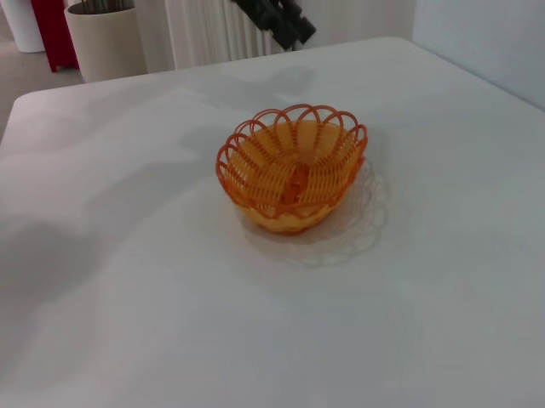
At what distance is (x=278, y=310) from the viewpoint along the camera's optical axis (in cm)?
34.9

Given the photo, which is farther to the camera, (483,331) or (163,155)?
(163,155)

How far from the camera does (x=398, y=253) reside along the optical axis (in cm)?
39.1

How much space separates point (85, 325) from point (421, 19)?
65.3 cm

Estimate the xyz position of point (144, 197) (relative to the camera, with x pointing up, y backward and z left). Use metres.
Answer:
(0.007, -0.478, 0.123)

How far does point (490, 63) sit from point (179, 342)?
0.534 meters

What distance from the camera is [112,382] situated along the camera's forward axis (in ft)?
1.012

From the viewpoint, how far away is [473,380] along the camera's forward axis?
0.973ft

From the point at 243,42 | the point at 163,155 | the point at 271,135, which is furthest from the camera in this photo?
the point at 243,42

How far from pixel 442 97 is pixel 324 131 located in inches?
9.13

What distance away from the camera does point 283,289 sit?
36.6cm

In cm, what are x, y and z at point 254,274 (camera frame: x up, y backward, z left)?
(-5.2, -38.0, 1.7)

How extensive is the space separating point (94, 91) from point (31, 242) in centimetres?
34.0

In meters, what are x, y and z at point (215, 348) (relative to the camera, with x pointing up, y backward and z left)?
(-0.091, -0.325, 0.038)

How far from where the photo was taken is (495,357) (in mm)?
309

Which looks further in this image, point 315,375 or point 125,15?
point 125,15

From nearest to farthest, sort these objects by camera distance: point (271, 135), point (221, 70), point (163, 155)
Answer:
point (271, 135) < point (163, 155) < point (221, 70)

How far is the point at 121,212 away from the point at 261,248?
139 mm

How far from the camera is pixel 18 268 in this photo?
1.319ft

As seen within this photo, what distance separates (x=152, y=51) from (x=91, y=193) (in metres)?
1.442

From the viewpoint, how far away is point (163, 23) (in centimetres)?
170.2

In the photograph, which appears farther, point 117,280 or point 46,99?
point 46,99

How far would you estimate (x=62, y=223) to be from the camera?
44.9cm
